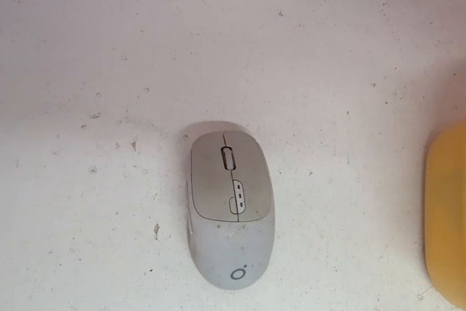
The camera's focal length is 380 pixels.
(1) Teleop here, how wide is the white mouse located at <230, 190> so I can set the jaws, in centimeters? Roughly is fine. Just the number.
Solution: 6
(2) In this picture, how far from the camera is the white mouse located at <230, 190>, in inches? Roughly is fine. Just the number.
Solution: 10
